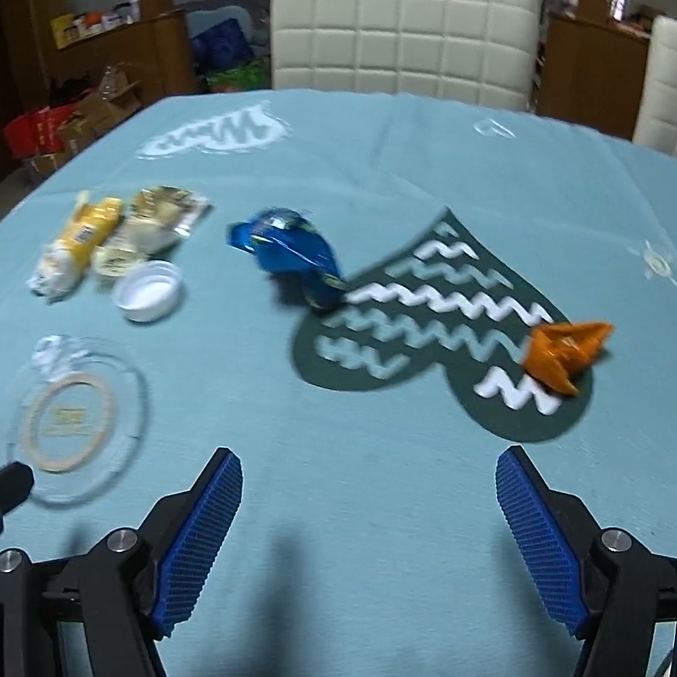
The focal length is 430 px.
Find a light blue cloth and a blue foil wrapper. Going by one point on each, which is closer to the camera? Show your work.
Light blue cloth: at (371, 642), depth: about 12.0 cm
Blue foil wrapper: at (279, 236), depth: about 19.6 cm
Depths: 12.0 < 19.6
Answer: light blue cloth
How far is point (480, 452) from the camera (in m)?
0.167
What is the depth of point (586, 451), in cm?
16.6
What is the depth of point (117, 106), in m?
1.667
